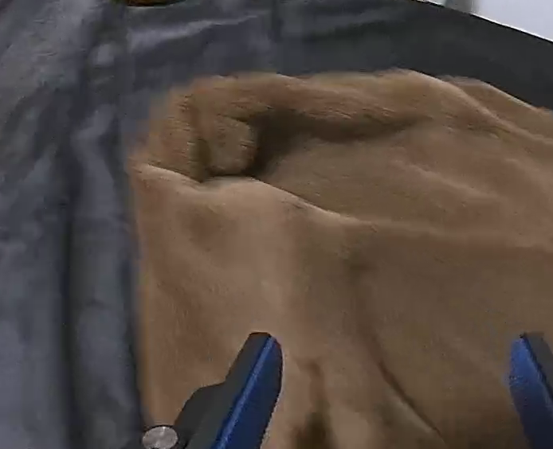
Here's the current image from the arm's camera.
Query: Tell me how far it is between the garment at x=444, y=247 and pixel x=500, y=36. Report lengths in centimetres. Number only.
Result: 29.3
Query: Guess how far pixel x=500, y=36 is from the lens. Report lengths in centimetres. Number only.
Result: 38.6
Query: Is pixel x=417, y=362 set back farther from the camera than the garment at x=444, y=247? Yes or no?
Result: no
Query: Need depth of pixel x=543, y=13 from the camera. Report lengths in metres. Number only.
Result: 0.854
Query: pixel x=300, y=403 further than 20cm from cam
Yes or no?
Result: no
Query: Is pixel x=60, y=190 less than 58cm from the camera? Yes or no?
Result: yes
